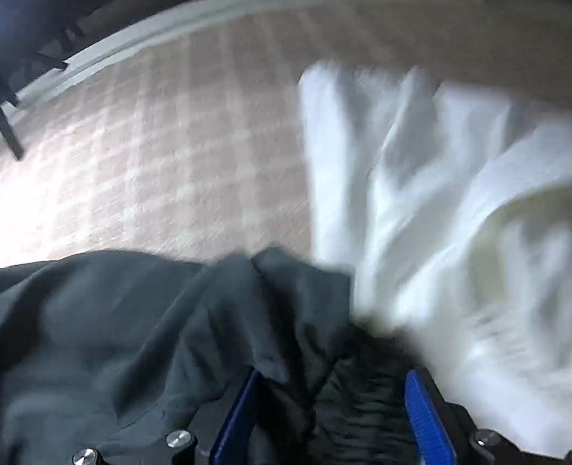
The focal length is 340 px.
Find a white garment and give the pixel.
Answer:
(485, 249)

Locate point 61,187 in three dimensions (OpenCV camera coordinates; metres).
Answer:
(-0.215, -0.051, 0.272)

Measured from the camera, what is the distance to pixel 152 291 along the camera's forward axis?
180 millimetres

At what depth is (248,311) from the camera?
0.132 m

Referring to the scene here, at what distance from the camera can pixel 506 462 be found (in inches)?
1.97

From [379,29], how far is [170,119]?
0.237m

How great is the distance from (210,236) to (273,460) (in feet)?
0.467

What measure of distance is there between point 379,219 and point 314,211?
1.66 inches

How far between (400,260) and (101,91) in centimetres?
38.2

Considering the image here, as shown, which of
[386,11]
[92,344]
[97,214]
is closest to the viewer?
[92,344]

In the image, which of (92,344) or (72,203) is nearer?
(92,344)

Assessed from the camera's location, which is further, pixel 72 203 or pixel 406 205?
pixel 72 203

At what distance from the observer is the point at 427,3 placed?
1.151ft

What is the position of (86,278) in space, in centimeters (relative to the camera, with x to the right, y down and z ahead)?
(-12.9, 2.4, 18.9)

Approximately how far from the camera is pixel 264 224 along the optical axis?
21.5 cm

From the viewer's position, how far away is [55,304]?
0.182 meters

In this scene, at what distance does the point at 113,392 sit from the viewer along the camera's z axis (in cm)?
15.2

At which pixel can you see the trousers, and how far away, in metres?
(84, 337), 0.172 metres

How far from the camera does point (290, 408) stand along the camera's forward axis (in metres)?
0.117
